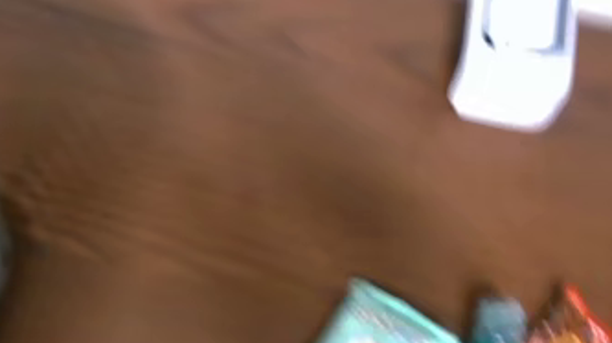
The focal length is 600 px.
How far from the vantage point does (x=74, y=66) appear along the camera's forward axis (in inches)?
20.09

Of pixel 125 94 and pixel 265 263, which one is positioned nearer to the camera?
pixel 265 263

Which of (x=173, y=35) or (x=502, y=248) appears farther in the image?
(x=173, y=35)

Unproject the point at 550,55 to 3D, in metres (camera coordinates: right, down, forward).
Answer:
(0.202, -0.096, 0.503)

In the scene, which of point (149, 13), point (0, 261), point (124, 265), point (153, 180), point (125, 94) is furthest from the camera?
point (149, 13)

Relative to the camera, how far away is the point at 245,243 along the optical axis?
449 millimetres

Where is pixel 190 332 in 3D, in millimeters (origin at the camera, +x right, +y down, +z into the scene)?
(-81, 112, 409)

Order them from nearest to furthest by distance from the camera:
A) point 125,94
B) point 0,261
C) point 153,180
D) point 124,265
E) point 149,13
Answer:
point 0,261, point 124,265, point 153,180, point 125,94, point 149,13

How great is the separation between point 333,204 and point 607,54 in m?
0.343

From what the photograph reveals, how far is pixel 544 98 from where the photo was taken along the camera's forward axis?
1.668ft

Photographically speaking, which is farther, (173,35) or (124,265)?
(173,35)

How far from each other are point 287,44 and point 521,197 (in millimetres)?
247

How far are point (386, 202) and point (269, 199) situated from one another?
9.5 cm

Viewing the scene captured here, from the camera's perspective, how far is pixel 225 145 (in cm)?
49.0

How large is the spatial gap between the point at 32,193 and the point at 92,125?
7.4cm

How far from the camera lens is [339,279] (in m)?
0.445

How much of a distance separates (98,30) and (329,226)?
0.902ft

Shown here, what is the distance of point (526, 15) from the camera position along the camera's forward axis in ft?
1.681

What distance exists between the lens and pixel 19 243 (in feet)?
1.391

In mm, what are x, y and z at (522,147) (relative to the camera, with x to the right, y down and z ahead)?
(191, -21, 533)

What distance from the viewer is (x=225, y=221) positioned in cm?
45.6

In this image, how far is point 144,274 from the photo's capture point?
0.425 metres

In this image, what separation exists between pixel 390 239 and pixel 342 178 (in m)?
0.063
